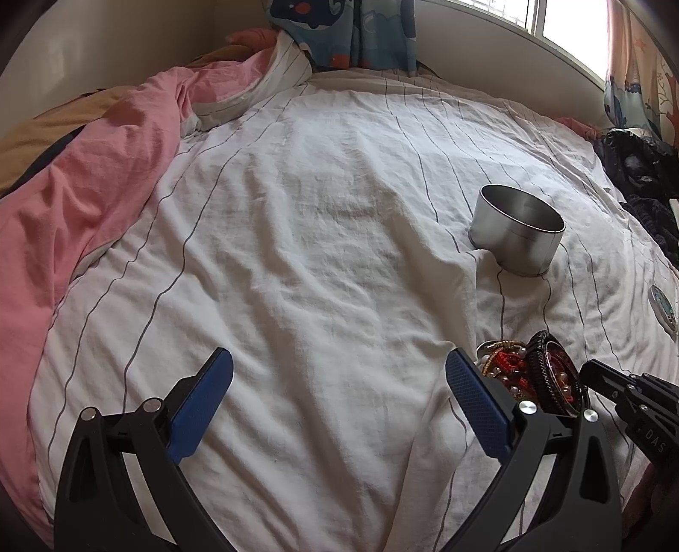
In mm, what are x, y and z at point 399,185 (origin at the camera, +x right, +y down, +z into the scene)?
(63, -94, 258)

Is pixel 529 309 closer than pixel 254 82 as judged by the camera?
Yes

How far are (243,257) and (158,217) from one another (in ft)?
0.373

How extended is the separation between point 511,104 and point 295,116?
2.655 ft

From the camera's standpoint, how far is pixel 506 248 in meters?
0.198

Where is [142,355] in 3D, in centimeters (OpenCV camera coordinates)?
(-11.6, 4.7, 11.9)

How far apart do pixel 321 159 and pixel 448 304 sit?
0.214m

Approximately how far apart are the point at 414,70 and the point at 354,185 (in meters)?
0.862

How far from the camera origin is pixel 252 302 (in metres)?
0.163

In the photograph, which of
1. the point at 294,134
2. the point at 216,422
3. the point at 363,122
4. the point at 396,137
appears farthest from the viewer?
the point at 363,122

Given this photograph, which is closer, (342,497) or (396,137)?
(342,497)

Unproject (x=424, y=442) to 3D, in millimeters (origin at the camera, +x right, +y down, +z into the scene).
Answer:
(37, 72, 94)

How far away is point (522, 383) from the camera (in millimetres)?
121

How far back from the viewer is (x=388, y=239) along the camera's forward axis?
8.01 inches

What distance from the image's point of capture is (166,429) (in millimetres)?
60

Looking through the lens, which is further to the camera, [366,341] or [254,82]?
[254,82]

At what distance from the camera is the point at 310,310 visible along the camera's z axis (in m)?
0.156

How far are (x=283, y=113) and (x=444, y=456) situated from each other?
57.5 cm

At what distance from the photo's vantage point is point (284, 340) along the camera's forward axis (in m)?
0.142

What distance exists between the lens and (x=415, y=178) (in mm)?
290

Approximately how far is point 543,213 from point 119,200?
44.8cm

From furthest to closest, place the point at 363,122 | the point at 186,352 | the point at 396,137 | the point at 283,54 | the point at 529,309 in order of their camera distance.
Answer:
1. the point at 283,54
2. the point at 363,122
3. the point at 396,137
4. the point at 529,309
5. the point at 186,352

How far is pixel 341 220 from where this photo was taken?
8.52 inches
